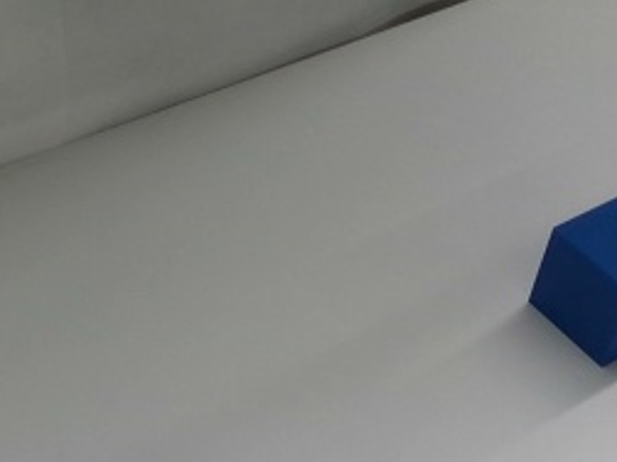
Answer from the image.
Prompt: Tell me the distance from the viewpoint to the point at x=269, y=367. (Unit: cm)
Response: 47.5 cm

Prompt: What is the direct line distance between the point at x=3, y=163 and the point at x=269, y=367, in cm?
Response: 19.3 cm

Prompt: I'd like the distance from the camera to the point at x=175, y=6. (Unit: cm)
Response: 57.9 cm

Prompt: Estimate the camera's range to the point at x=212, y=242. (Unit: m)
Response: 0.530 m

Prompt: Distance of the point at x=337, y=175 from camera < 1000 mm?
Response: yes

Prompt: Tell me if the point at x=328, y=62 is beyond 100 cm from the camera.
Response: no

